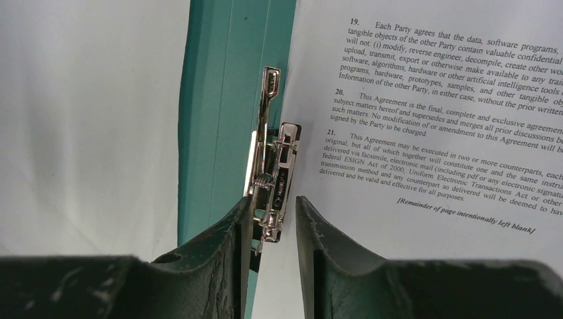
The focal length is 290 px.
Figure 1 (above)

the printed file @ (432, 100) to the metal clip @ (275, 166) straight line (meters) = 0.089
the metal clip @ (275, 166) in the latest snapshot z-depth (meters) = 0.159
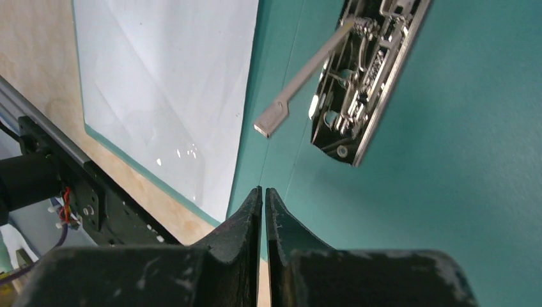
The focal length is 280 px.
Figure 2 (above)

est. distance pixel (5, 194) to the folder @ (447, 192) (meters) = 0.425
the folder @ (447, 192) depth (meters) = 0.128
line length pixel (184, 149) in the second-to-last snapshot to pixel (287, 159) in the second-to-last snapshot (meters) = 0.072
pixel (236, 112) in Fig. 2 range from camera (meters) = 0.182
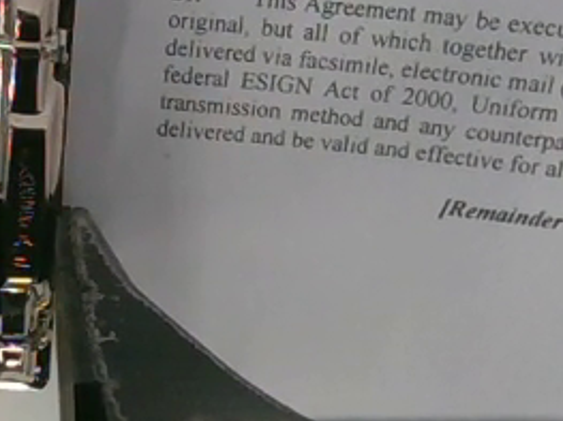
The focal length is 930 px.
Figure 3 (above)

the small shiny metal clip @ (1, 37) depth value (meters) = 0.142
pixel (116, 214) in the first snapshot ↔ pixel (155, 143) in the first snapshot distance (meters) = 0.068
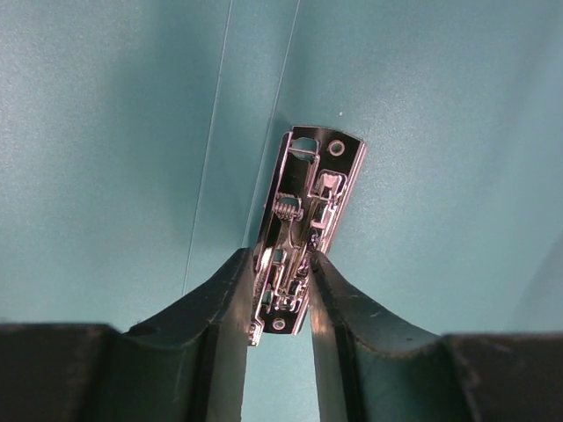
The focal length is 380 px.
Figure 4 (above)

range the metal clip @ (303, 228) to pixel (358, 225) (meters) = 0.027
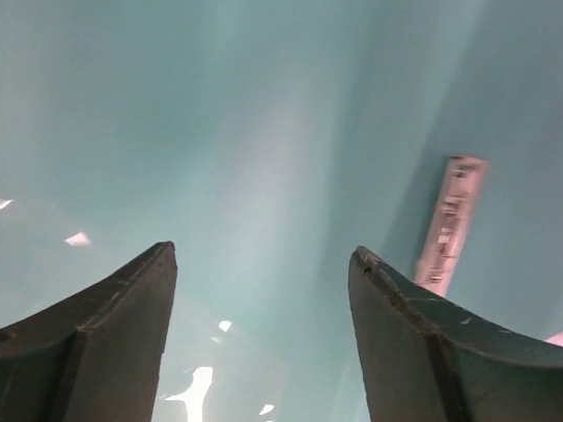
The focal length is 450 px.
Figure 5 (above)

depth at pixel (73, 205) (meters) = 0.210
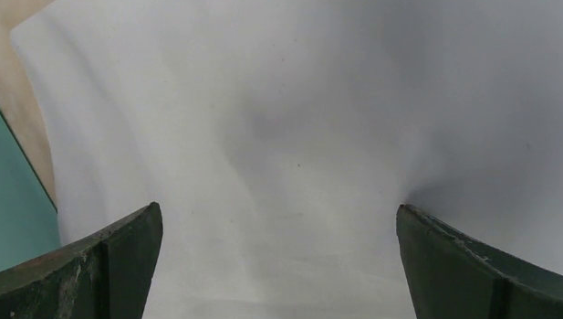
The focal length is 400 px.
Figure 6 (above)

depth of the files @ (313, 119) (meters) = 0.155
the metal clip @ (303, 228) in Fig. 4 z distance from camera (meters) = 0.149
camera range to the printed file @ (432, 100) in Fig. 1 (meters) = 0.147
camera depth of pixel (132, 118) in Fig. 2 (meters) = 0.249
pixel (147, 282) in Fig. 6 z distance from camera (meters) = 0.134
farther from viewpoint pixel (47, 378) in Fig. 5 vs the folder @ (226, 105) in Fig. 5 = folder @ (226, 105) in Fig. 5
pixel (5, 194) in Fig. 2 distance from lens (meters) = 0.309
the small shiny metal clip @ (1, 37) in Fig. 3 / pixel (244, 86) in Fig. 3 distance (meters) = 0.041
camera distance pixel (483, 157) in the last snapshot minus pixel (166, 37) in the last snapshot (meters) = -0.051
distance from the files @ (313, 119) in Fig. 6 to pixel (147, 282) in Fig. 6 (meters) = 0.084
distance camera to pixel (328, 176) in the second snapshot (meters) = 0.160
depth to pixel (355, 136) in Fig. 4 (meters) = 0.142
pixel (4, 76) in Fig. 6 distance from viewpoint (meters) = 0.261
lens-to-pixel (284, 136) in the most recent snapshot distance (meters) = 0.164
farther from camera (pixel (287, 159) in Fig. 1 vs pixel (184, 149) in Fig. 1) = pixel (184, 149) in Fig. 1
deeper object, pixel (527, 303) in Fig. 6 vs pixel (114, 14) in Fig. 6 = pixel (114, 14) in Fig. 6
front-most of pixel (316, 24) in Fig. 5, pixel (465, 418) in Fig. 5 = pixel (465, 418) in Fig. 5
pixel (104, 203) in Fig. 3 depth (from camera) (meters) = 0.160
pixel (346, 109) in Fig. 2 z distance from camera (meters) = 0.141
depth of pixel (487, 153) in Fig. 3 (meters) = 0.159
